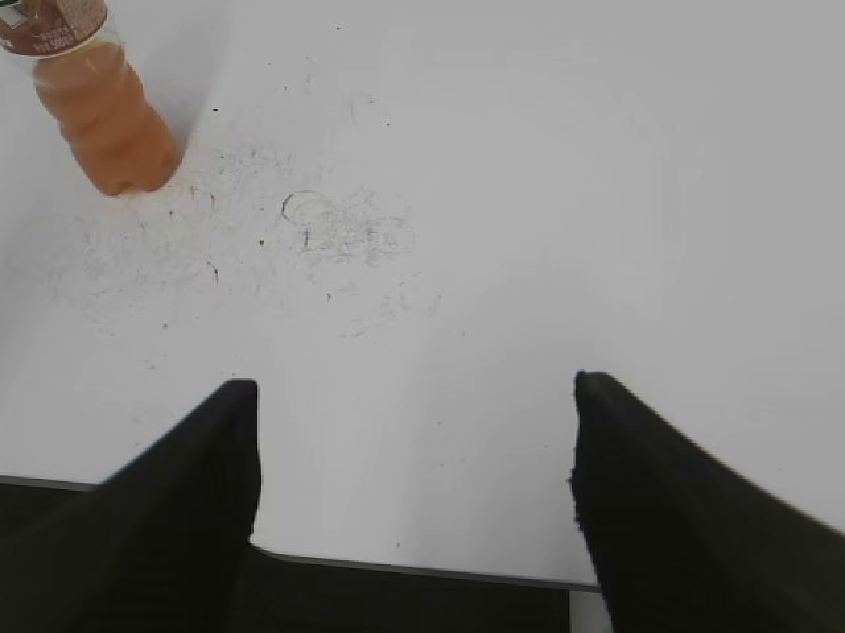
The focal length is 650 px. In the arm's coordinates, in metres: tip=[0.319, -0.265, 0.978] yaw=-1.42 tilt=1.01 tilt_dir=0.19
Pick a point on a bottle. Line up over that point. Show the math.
Bottle: pixel (66, 40)
Going straight down, the gripper lands at: (441, 602)
Offset right in the picture: about -0.183 m
Offset up in the picture: about 0.250 m
Picture right, in the arm's axes = (cos(yaw), sin(yaw)) = (cos(-1.42), sin(-1.42)) = (0.150, -0.989)
Picture up, in the arm's axes = (-sin(yaw), cos(yaw)) = (0.989, 0.150)
Move = offset right * picture right + offset up * picture up = -0.183 * (0.150, -0.989) + 0.250 * (0.989, 0.150) = (0.220, 0.218) m
New position = tip + move = (0.319, -0.265) + (0.220, 0.218) = (0.539, -0.047) m
Length of the move = sqrt(0.220^2 + 0.218^2) = 0.310 m
Lined up already (within 0.02 m)? 0.310 >= 0.02, so no
